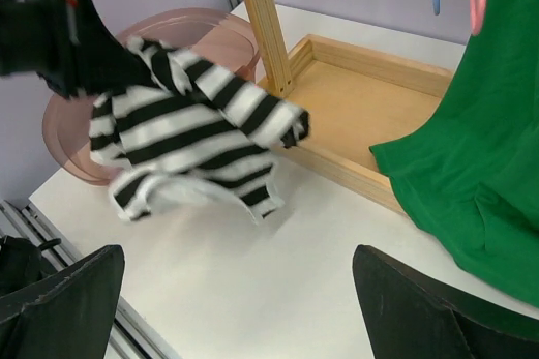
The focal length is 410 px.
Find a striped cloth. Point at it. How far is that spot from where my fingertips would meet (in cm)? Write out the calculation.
Where the fingertips would meet: pixel (237, 252), depth ≈ 14.9 cm
Striped cloth: pixel (190, 138), depth ≈ 42.9 cm
Forward = object depth − fingertip depth = 42.9 − 14.9 = 28.0 cm
Right of the fingertips ≈ -5.2 cm
Down from the fingertips ≈ -8.5 cm
Distance = √(forward² + right² + down²) = √(28.0² + (-5.2)² + (-8.5)²) = 29.7 cm
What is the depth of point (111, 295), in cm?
13.5
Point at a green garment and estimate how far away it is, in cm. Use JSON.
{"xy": [493, 184], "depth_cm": 44.5}
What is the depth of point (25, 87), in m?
0.777
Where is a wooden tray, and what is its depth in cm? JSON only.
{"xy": [365, 97], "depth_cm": 70.1}
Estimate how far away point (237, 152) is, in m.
0.458
